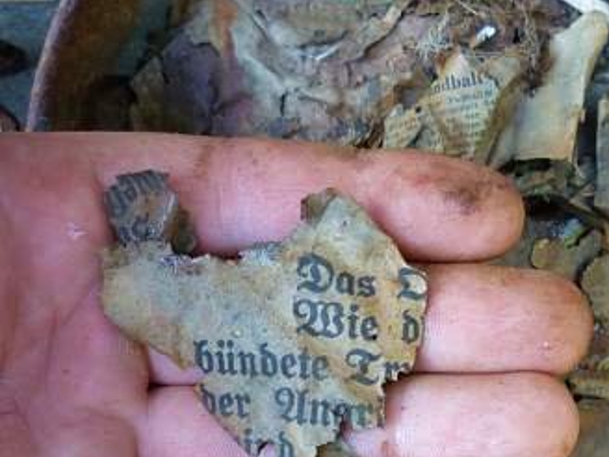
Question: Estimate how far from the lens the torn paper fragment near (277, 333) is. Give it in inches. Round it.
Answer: About 10 inches.

